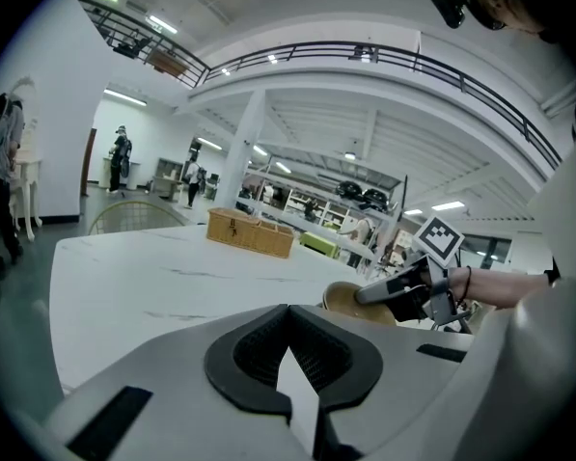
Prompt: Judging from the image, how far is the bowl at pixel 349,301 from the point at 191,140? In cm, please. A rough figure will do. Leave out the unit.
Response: 576

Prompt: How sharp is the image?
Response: It is somewhat soft, with background details blurry.

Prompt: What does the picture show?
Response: A wide-angle view from a gripper over a white marbled table with a wicker basket and a brownish bowl-like object, in a large indoor space with people and a railed upper level.

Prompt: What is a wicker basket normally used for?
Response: It is used for holding or storing things.

